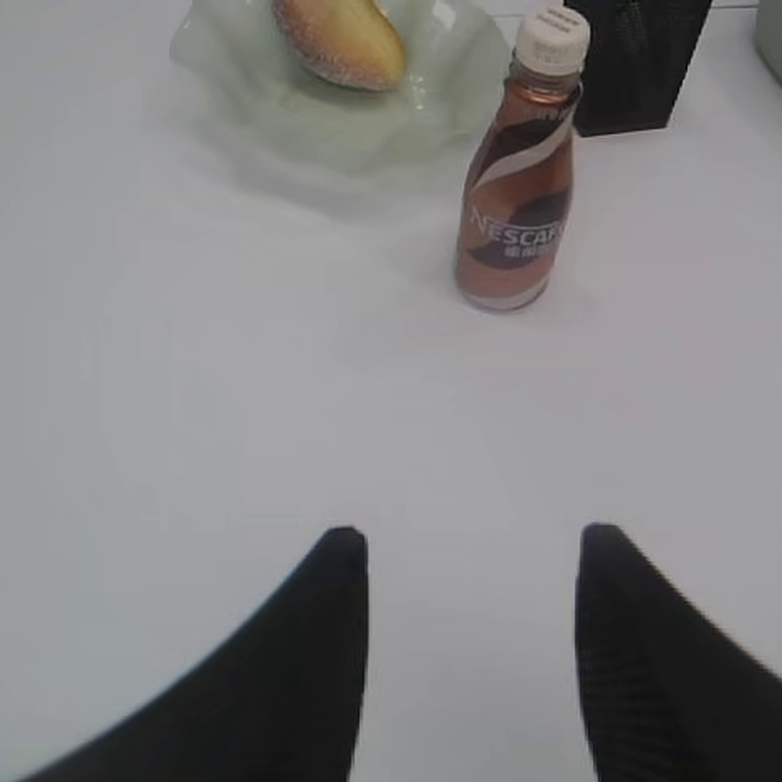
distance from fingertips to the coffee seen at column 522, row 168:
31.4 cm
